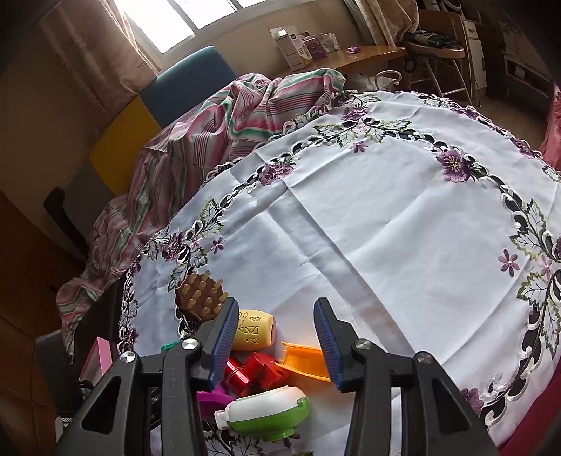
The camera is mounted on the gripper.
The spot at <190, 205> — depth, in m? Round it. Maybe 0.42m.
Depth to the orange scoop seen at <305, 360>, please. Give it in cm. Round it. About 16cm.
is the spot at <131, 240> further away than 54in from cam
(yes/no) No
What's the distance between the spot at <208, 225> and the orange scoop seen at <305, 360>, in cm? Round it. Just about 27cm.
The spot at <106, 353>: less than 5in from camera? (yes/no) No
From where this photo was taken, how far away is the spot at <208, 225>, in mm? 357mm.
